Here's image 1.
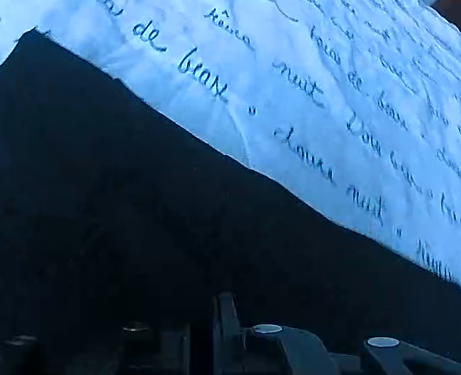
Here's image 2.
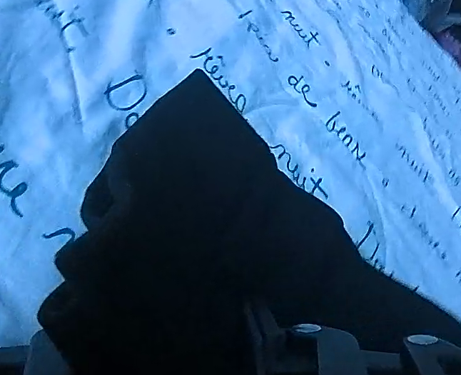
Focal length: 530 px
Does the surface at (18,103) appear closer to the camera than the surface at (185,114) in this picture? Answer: Yes.
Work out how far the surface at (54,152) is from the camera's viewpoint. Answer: Approx. 0.177 m.
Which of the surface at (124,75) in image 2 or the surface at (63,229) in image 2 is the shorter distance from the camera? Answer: The surface at (63,229) in image 2.
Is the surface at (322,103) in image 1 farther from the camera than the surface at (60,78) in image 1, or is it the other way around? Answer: The surface at (322,103) in image 1.
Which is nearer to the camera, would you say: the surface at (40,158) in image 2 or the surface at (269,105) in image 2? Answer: The surface at (40,158) in image 2.
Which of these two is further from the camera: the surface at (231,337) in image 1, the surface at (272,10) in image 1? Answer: The surface at (272,10) in image 1.
